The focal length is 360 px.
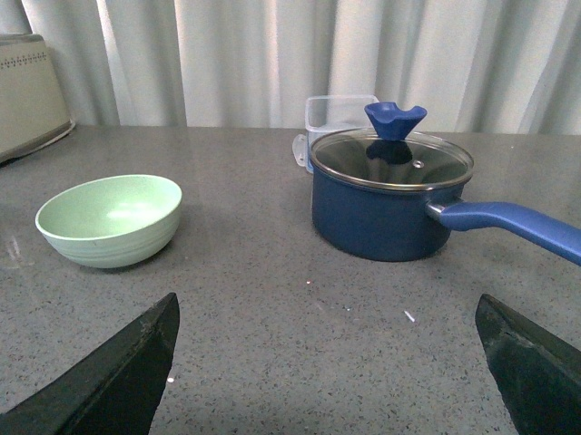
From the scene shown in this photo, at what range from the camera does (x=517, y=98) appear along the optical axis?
0.717m

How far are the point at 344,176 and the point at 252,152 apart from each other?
1.121 ft

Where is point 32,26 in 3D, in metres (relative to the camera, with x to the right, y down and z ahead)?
(-0.501, -0.379, 0.694)

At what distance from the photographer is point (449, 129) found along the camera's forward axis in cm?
74.7

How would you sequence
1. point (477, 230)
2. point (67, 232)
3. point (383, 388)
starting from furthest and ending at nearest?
point (477, 230)
point (67, 232)
point (383, 388)

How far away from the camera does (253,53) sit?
28.11 inches

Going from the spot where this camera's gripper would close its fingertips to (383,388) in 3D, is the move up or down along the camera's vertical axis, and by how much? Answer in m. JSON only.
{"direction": "down", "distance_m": 0.092}

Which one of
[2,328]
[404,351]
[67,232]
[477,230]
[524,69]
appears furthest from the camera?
[524,69]

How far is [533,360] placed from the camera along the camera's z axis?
0.080 m

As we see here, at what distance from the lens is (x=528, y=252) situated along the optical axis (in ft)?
1.255

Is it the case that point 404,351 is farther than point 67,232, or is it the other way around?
point 67,232

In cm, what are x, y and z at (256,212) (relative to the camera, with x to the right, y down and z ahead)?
(-4.4, -1.2, 46.0)

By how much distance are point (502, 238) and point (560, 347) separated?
37.4cm

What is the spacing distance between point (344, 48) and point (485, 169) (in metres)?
0.335

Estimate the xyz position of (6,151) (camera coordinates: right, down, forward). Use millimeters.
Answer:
(-475, -118, 599)

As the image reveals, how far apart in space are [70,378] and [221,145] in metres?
0.645

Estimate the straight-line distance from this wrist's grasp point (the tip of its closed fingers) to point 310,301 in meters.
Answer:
0.227

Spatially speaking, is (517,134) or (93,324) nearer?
(93,324)

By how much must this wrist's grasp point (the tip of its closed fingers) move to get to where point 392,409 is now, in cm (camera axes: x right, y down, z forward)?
(5.8, 10.0, 13.4)

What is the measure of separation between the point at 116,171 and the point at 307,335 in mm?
445

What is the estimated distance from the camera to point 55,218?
0.358 meters

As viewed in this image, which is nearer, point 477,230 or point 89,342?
point 89,342

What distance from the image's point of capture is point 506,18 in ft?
2.181

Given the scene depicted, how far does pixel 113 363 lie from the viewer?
0.229 ft

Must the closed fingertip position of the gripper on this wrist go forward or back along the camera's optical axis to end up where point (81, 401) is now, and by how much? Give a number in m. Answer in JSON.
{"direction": "back", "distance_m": 0.040}

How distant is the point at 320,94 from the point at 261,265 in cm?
50.2

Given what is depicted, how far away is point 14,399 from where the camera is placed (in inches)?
9.54
